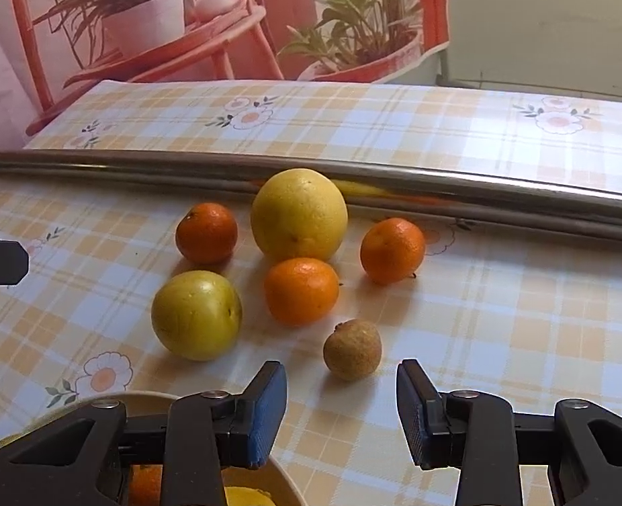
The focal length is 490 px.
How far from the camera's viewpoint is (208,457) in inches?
2.88

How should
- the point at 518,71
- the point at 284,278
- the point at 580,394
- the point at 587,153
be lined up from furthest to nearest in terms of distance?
the point at 518,71 > the point at 587,153 > the point at 284,278 > the point at 580,394

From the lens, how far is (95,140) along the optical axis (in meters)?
0.497

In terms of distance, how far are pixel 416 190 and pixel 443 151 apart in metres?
0.077

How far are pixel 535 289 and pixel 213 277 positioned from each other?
17.0cm

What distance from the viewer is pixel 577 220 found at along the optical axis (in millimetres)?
255

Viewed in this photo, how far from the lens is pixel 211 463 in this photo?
0.072 m

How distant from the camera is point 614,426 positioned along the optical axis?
0.073 meters

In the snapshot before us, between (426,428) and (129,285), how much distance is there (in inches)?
10.61

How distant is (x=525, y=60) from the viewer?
47.60 inches

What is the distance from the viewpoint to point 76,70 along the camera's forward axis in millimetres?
698

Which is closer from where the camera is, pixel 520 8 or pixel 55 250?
pixel 55 250

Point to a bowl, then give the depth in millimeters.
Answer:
(289,487), 178 millimeters

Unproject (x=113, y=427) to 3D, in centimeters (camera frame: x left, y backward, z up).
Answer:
(3.5, -7.9, -3.0)

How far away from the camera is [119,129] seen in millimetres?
502

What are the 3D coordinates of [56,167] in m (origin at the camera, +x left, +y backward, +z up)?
(0.249, -0.442, 0.083)

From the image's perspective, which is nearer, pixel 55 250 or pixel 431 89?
pixel 55 250

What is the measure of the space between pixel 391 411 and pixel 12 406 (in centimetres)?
23.3
